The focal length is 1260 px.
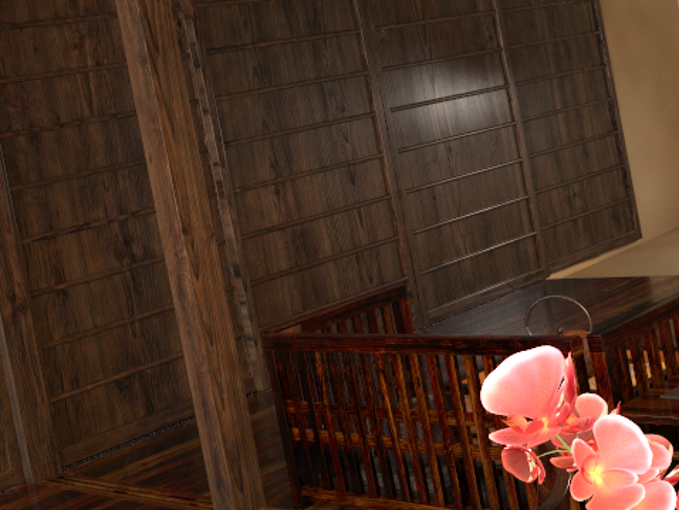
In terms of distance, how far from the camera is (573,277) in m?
6.62

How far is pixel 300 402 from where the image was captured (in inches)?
141

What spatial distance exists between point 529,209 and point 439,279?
760 millimetres

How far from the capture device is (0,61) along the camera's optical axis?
180 inches

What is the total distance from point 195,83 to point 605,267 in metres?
2.66

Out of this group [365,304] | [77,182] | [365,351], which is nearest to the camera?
[365,351]

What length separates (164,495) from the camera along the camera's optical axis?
13.5 feet

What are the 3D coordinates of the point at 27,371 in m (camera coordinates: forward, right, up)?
(4.55, -1.08, -0.40)

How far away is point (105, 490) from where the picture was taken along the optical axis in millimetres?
4305

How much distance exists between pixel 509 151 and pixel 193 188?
119 inches

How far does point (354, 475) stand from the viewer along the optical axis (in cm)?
347

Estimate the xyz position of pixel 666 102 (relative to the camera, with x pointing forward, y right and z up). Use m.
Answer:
(7.42, 1.97, 0.91)

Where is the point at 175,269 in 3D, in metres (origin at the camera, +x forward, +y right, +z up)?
(3.65, -0.46, -0.04)

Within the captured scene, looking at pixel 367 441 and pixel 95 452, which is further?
pixel 95 452

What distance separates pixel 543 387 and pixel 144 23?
281 cm

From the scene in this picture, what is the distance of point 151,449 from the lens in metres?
4.68

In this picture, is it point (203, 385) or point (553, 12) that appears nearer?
point (203, 385)

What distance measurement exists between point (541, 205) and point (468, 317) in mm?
992

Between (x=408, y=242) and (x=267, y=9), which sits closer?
(x=267, y=9)

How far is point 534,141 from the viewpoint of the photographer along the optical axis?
258 inches

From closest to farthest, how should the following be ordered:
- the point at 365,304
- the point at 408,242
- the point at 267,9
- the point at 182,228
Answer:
the point at 182,228
the point at 365,304
the point at 267,9
the point at 408,242

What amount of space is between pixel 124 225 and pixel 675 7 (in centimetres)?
415

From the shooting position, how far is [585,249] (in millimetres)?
6772
